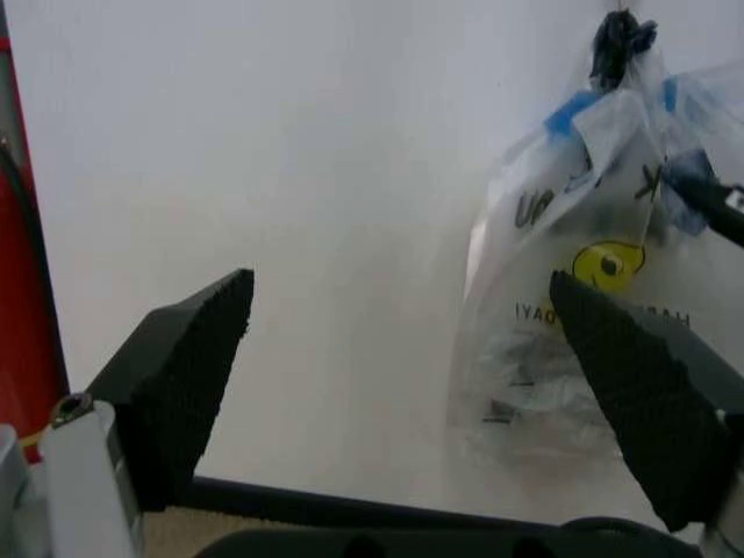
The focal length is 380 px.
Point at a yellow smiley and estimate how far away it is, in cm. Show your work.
Location: (606, 266)
Edges: (573, 266), (641, 266)
Span in the image = 641 - 573 = 68 px
Real span ~ 8.4 cm
Depth = focal length * real span / span in the image = 380 * 8.4 / 68 = 46.9 cm
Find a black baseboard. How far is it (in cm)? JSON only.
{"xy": [300, 508], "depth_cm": 64.1}
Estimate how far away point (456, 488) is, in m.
0.611
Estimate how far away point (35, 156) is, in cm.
54.4
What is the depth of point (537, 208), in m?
0.460
